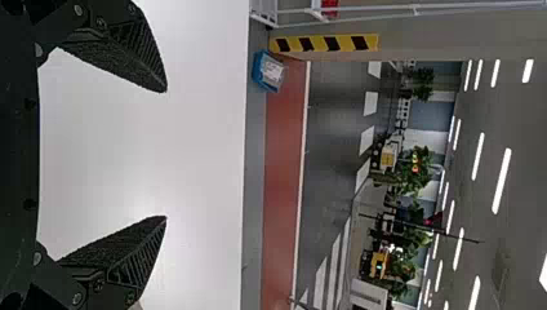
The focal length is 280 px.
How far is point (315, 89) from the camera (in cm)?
327.5
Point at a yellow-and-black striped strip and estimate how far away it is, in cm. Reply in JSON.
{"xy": [338, 41], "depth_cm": 190.3}
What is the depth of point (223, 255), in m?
0.532
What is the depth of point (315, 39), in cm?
196.6
